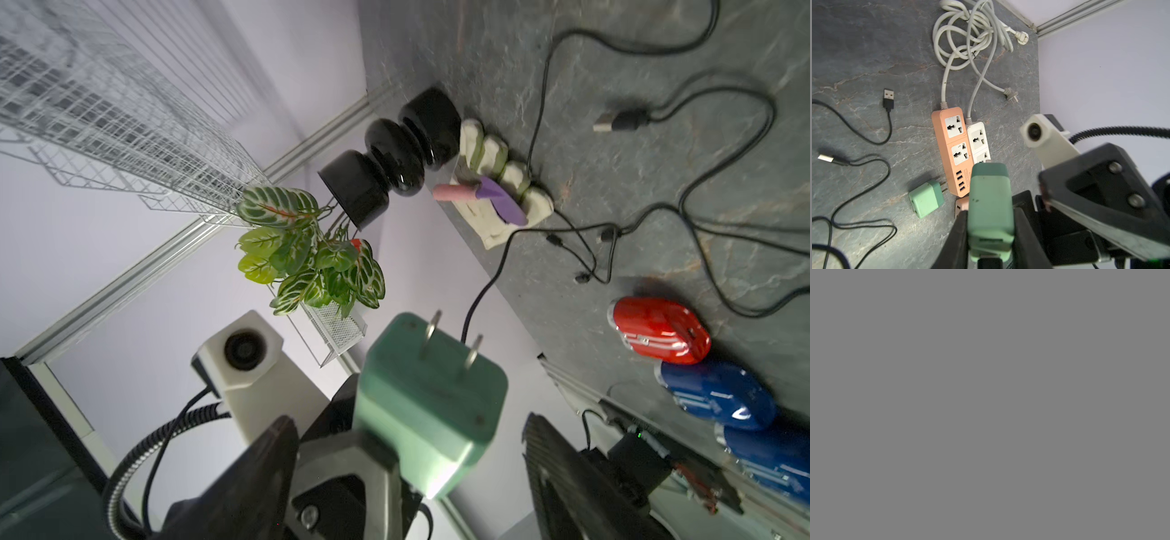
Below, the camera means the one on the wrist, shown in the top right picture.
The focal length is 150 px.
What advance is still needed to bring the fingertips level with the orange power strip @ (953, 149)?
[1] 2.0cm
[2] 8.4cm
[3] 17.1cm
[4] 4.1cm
[3]
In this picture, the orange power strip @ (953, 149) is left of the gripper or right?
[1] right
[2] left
[2]
